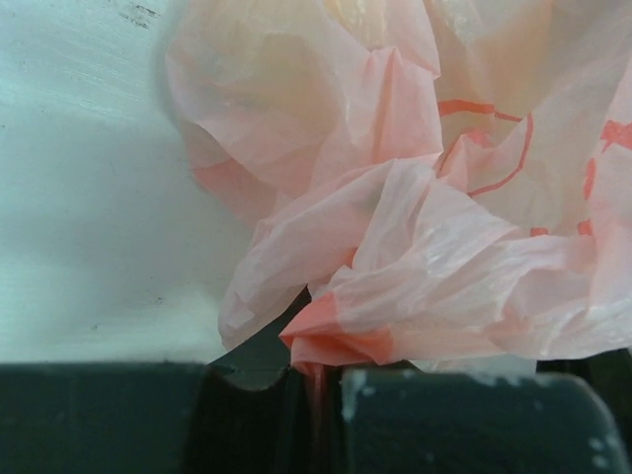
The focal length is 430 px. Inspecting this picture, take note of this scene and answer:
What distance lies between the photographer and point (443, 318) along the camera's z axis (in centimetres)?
9.4

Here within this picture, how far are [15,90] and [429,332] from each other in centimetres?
12.9

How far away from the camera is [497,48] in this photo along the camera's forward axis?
18.0cm

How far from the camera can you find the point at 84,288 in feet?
0.535

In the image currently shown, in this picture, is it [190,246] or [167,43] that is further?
[190,246]

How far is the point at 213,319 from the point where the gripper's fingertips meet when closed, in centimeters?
7.6

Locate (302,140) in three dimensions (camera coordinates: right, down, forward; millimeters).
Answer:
(-4, -33, 150)

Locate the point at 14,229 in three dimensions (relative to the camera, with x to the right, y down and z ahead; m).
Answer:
(-0.096, -0.002, 0.142)

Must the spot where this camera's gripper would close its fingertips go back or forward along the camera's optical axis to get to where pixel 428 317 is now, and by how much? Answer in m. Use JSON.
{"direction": "back", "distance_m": 0.055}

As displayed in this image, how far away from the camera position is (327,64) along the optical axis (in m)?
0.141

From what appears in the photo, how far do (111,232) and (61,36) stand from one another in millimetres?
64

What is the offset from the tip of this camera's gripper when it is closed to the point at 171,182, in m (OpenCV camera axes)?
(-0.057, -0.039, 0.010)

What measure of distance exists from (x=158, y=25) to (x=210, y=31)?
0.016 metres

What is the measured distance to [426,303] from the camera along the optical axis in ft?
0.310

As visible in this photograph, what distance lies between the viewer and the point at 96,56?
0.424 feet

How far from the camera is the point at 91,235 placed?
0.507ft

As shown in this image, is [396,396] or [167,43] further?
[167,43]

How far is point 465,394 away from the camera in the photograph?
1.21 inches

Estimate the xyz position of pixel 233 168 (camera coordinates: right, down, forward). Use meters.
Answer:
(-0.030, -0.026, 0.162)

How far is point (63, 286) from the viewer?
15.9 cm

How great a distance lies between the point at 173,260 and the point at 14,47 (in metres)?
0.085

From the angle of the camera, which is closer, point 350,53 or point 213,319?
point 350,53

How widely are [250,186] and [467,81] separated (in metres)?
0.105

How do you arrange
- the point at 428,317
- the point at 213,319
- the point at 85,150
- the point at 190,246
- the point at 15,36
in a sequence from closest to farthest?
the point at 428,317 < the point at 15,36 < the point at 85,150 < the point at 190,246 < the point at 213,319

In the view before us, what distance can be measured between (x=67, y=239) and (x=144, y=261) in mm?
28

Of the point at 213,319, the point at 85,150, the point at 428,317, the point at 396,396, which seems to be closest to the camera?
the point at 396,396

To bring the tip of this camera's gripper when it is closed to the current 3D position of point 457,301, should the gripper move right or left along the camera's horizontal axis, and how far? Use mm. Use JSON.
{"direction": "right", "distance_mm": 27}
